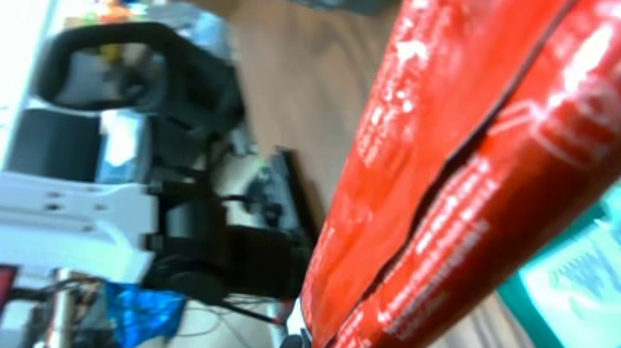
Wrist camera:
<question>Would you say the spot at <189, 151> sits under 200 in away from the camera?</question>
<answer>yes</answer>
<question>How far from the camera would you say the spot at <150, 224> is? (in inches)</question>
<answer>I'd estimate 14 in.</answer>
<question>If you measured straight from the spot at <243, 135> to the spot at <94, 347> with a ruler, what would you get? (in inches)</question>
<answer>Straight line: 65 in.</answer>
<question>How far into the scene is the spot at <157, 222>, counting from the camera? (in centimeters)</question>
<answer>37 cm from the camera.</answer>
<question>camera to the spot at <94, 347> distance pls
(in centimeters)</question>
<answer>It's about 287 cm away.</answer>
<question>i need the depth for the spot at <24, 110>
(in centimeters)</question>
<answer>Around 263 cm.</answer>
